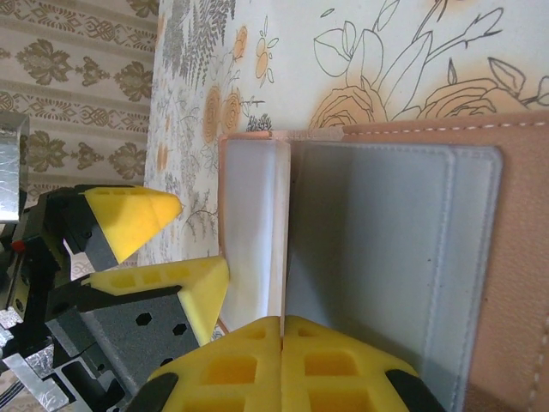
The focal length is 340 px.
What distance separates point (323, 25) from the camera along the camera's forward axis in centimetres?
11.6

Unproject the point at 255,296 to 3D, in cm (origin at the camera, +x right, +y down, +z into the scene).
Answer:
(-1.0, 4.0, 14.8)

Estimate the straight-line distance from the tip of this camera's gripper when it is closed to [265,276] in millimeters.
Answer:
49

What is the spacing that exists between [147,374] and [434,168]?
137 mm

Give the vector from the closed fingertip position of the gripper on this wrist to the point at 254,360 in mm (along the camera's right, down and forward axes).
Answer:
(-6, -3, -22)

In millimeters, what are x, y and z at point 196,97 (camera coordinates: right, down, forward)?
(-66, -88, 273)

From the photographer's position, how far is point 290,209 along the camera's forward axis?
0.126 meters

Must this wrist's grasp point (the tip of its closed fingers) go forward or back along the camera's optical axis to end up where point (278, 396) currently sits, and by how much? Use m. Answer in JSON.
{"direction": "back", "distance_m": 0.036}

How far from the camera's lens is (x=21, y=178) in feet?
0.440

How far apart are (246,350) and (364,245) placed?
0.040 meters

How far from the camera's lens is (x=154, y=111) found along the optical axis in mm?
484

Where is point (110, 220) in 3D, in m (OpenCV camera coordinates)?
(-0.115, 0.010, 0.230)

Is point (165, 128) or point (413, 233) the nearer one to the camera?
point (413, 233)

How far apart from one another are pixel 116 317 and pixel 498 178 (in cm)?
12.9

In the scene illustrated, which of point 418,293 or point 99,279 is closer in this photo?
point 418,293

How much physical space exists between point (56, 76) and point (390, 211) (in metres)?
0.634

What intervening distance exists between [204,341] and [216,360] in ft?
0.278

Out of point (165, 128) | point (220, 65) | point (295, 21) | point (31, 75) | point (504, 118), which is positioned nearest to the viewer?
point (504, 118)

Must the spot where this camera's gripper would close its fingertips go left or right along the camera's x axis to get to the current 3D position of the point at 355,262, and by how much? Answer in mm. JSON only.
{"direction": "right", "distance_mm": 20}

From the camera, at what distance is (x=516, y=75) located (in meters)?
0.061

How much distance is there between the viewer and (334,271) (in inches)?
3.99

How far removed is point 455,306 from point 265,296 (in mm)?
87

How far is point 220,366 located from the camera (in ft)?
0.235

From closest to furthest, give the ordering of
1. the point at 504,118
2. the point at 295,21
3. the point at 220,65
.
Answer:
the point at 504,118, the point at 295,21, the point at 220,65

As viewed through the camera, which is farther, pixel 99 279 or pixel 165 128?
pixel 165 128

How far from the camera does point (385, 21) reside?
0.296 ft

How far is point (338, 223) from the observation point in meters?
0.099
